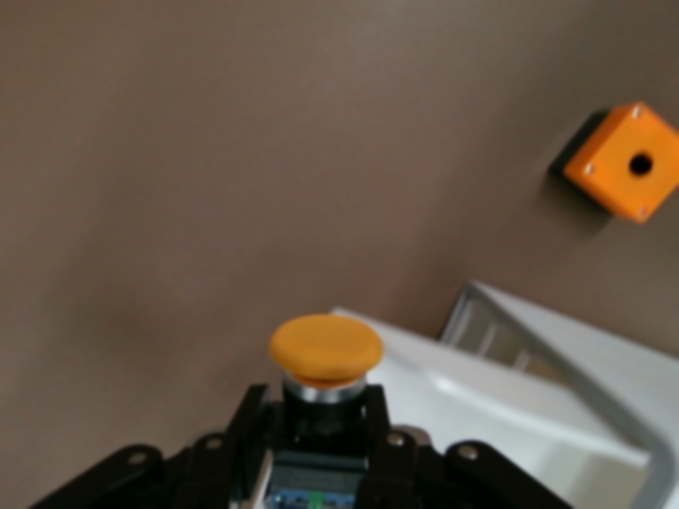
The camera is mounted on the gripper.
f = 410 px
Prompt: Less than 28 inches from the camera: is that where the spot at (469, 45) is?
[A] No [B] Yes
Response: B

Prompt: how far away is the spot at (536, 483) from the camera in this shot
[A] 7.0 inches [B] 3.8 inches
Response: B

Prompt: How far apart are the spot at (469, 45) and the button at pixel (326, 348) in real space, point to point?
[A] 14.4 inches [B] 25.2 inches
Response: A

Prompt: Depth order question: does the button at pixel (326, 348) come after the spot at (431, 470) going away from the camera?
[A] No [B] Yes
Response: B

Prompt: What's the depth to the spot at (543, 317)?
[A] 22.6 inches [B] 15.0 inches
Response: B

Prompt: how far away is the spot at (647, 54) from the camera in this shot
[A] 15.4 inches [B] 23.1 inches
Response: A

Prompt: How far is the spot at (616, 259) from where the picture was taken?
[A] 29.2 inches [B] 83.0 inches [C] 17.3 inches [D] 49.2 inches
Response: C

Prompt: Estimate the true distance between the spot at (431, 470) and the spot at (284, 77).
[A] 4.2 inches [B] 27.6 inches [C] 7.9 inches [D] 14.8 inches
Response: D

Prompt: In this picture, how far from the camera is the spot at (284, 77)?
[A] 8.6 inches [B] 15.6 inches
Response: B

